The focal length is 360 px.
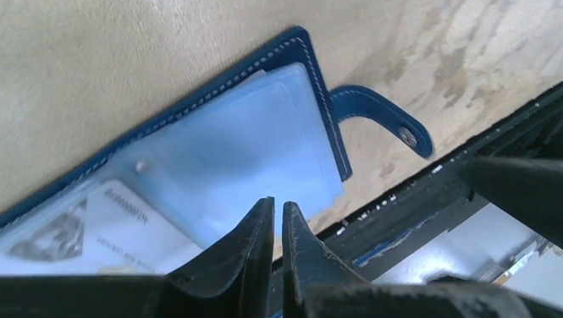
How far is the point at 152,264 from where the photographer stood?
6.54 inches

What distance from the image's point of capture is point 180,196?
0.15 meters

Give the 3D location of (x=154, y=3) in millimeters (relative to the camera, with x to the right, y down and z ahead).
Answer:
(-38, -46, 107)

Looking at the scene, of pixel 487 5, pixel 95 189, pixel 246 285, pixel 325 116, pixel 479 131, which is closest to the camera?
pixel 246 285

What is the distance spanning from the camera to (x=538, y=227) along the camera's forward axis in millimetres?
133

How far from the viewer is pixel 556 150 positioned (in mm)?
307

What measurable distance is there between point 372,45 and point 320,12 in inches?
1.41

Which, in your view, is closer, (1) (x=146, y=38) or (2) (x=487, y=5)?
(1) (x=146, y=38)

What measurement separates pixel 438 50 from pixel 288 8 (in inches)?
3.94

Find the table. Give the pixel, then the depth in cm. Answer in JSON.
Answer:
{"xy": [102, 26], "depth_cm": 10.5}

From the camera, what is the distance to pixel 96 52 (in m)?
0.11

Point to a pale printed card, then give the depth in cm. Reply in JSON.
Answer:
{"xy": [102, 225], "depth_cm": 13.9}

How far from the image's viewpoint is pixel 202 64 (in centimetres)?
12.7

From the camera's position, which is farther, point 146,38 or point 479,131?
point 479,131

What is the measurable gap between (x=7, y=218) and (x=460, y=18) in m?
0.21

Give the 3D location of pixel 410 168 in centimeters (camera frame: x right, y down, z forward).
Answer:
(9.2, 0.7, 25.6)

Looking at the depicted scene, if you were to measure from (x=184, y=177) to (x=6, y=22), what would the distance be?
0.07 meters

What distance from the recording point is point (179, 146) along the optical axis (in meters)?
0.13

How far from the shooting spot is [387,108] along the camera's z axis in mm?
160
